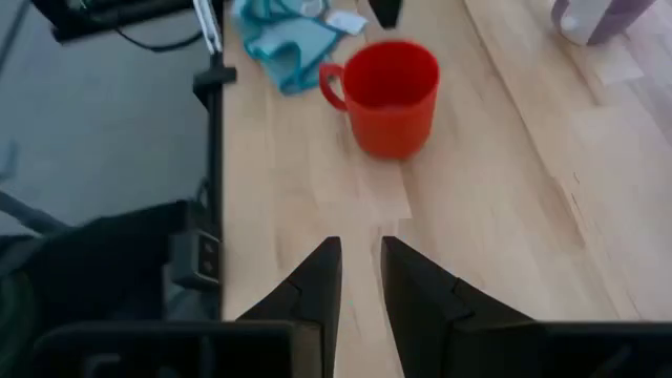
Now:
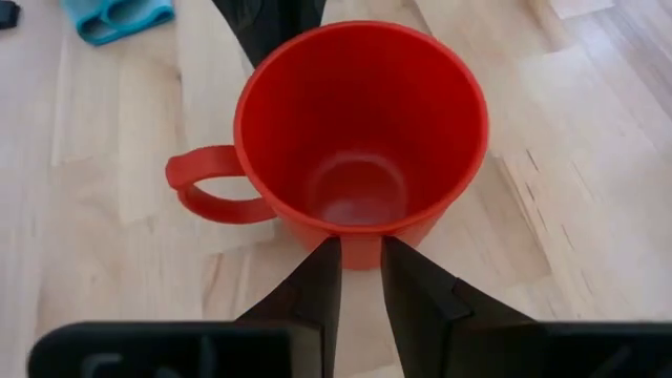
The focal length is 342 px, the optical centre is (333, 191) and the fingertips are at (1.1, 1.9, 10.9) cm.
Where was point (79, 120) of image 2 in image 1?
[284, 143]
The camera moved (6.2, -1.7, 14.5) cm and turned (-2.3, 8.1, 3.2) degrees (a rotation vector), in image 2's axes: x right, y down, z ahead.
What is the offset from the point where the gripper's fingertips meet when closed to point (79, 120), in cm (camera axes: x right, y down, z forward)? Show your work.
Same point in image 1: (284, 143)
Lens distortion: small
With the camera's turn undone = (284, 143) rotated by (2.3, -8.1, -3.2) degrees = (230, 131)
Shift in x = 230 − 79 = 151 px
Pixels from centre = 230 − 333 = -103 px
Depth = (focal length × move right − pixels from centre × move ahead) / shift = (342 × 6.2 − (-103) × 14.5) / 151 = (2120.4 − (-1493.5)) / 151 = 3613.9 / 151 = 23.9 cm
Right of the camera ≈ -18.0 cm
Down from the camera ≈ -5.0 cm
Offset = (right, down, depth) − fingertips = (-18.0, -5.0, 23.9) − (1.1, 1.9, 10.9) = (-19.1, -6.9, 13.0) cm
Between the fingers? no
